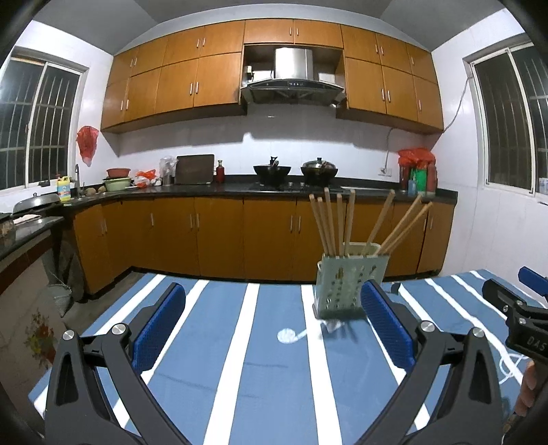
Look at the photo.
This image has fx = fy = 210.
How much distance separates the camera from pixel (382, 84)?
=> 1419 millimetres
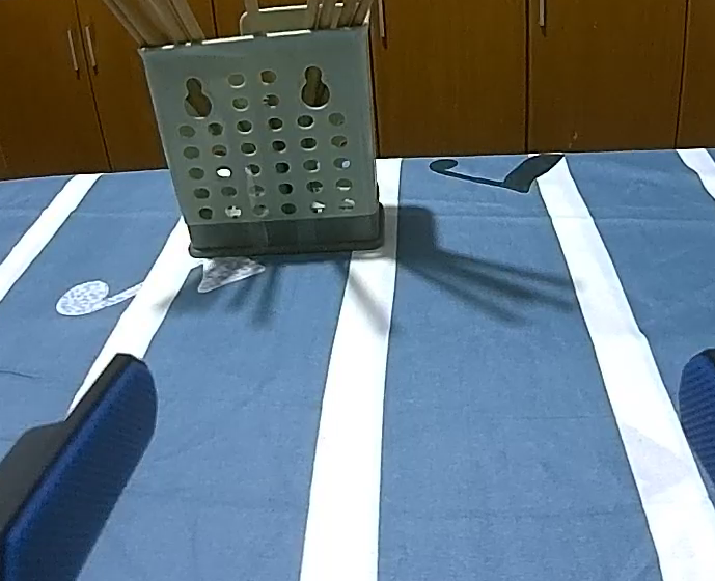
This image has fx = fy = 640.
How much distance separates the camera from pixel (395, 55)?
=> 1445 millimetres
